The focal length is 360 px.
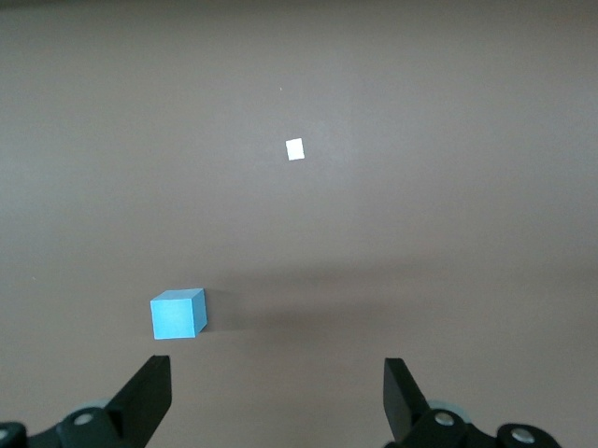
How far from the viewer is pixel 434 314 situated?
22.60 inches

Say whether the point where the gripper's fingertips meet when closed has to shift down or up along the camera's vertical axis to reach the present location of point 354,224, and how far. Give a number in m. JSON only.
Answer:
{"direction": "up", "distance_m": 0.068}

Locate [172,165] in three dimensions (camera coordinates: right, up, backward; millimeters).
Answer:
(-201, 97, -560)

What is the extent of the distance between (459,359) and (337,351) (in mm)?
197

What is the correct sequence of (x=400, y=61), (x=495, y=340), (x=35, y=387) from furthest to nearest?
1. (x=35, y=387)
2. (x=495, y=340)
3. (x=400, y=61)

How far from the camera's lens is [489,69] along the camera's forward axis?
0.53 meters

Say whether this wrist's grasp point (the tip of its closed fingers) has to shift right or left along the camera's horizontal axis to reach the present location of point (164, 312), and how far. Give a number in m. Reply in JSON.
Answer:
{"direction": "left", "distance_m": 0.188}

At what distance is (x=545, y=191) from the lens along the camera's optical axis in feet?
1.78

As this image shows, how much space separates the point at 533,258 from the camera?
55.7 centimetres

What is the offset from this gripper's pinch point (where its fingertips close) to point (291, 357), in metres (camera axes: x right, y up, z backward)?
(-0.006, -0.151, -0.428)

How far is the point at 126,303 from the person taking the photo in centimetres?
59.2

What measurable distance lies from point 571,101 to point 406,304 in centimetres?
38.6

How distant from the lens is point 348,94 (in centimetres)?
53.6

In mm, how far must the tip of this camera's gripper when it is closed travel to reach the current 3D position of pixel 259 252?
413

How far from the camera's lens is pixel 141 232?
57.6 centimetres

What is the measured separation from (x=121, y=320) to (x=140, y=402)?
0.54 meters

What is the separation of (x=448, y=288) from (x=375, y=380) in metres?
0.19

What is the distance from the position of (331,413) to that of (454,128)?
19.57 inches

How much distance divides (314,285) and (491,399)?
34.9 centimetres

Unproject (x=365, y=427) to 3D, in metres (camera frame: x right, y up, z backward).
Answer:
(0.107, -0.335, -0.602)

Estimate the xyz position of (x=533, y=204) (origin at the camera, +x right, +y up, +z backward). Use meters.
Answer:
(0.353, 0.035, -0.547)

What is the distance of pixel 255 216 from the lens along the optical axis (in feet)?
1.85

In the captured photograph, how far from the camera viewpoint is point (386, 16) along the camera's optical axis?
0.52m

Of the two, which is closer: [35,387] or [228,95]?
[228,95]

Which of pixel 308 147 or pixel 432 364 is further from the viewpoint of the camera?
pixel 432 364

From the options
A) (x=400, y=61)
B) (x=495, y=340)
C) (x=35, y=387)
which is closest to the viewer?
(x=400, y=61)
